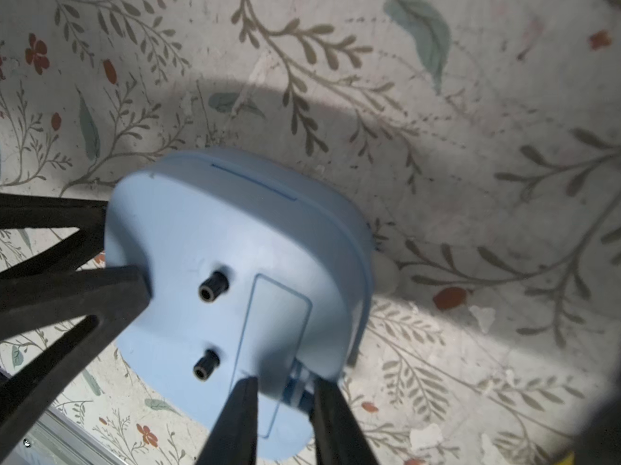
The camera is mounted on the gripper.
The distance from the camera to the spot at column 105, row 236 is 0.105 metres.
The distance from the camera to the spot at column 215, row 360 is 0.103 metres.
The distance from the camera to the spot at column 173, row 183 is 0.086 metres.
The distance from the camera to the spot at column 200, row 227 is 0.088 metres.
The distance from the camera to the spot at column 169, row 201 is 0.089 metres.
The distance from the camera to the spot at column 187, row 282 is 0.097 metres.
